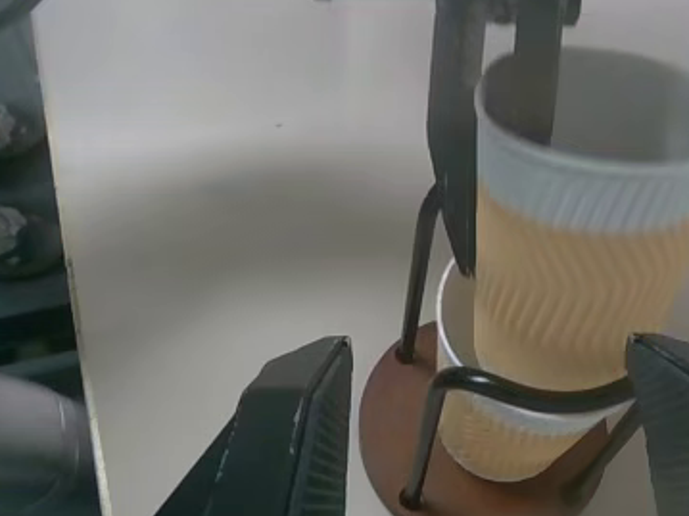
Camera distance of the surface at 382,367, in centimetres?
32.9 centimetres.
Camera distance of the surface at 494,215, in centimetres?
19.0 centimetres.
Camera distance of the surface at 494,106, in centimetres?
19.2 centimetres.
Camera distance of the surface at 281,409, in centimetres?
7.7 centimetres.
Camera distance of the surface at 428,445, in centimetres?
25.8 centimetres.
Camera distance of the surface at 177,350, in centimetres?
34.3 centimetres.
